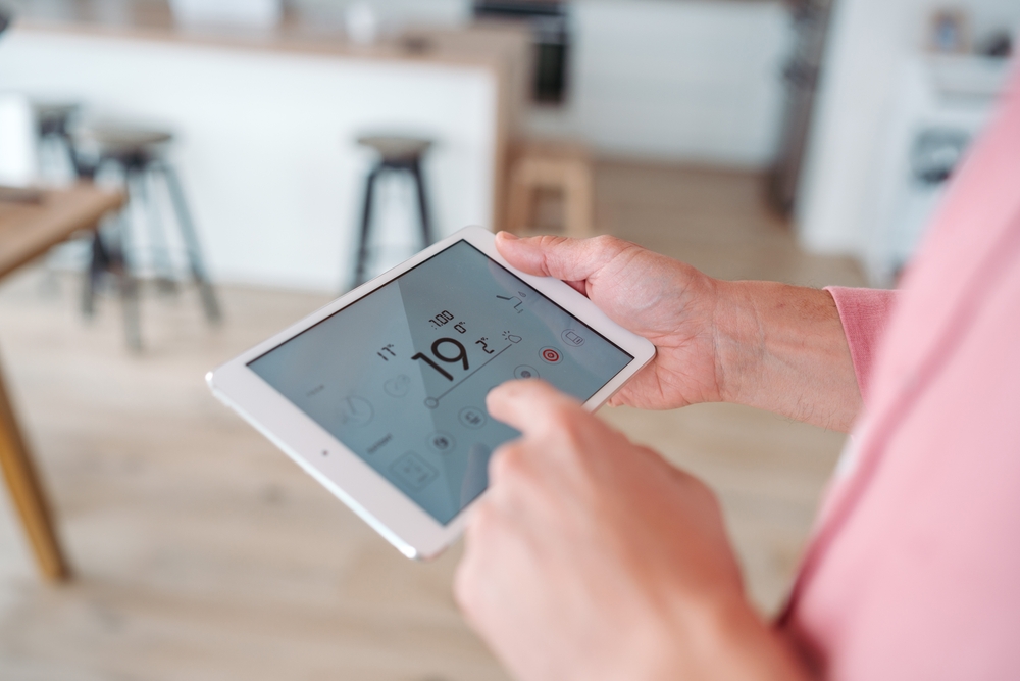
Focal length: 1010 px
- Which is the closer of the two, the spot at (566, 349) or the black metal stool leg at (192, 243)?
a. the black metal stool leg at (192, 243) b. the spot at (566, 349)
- b
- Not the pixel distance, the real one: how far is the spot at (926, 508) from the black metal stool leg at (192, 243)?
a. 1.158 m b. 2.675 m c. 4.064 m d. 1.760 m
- b
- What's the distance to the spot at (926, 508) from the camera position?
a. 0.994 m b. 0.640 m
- b
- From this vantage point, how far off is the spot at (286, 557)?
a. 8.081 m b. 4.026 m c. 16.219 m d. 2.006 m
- d
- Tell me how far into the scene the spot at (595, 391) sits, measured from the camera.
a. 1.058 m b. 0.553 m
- a
